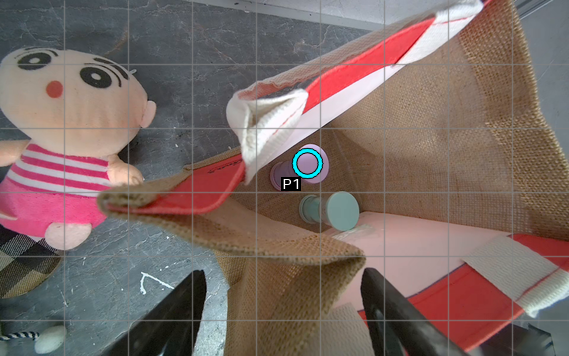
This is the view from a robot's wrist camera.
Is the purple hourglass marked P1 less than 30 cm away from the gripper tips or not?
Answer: yes
